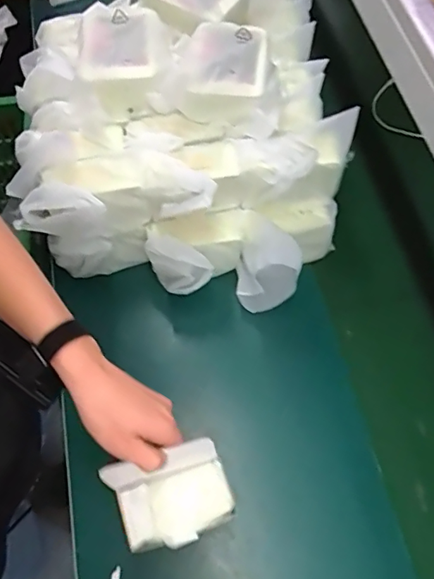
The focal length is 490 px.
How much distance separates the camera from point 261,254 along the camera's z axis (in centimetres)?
70.3

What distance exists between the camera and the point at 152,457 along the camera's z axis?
468mm

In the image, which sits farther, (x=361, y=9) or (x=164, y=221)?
(x=164, y=221)

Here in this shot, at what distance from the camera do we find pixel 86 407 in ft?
1.461

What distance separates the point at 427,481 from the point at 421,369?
0.167m

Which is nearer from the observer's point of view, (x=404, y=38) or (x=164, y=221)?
(x=404, y=38)

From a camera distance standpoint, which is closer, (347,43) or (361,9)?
(361,9)

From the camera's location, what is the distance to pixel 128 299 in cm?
82.5

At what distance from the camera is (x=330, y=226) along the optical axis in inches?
30.60

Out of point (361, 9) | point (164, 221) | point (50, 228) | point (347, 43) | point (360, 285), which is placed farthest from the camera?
point (347, 43)

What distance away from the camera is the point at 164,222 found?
0.761m

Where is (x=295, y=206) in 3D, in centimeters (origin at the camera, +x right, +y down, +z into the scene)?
(12.2, -12.9, 76.8)

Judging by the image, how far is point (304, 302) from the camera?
0.836 meters

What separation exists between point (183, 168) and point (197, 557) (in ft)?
1.724

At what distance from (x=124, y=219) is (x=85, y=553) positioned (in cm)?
46.0

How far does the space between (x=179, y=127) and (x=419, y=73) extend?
0.348 meters

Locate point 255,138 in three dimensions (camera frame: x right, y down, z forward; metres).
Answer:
(0.054, -0.210, 0.686)

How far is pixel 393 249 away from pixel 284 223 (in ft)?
0.722

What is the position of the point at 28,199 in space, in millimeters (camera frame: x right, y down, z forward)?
(-249, -119, 641)

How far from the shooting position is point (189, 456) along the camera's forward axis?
1.667 feet

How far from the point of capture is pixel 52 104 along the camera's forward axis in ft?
2.292

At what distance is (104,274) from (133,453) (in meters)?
0.430

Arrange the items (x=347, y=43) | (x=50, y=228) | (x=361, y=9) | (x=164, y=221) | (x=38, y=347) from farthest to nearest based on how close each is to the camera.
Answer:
(x=347, y=43) > (x=164, y=221) > (x=50, y=228) > (x=361, y=9) > (x=38, y=347)
